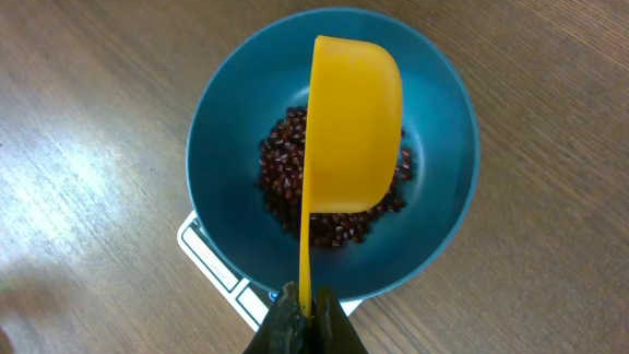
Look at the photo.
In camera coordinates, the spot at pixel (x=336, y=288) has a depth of 8.0 in.
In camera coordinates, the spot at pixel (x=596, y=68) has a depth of 10.4 in.
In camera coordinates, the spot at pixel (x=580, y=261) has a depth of 10.0 in.
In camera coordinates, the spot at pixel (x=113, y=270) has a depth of 13.5 in.
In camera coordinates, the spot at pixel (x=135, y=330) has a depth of 13.0 in.
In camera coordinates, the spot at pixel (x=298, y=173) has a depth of 10.3 in.
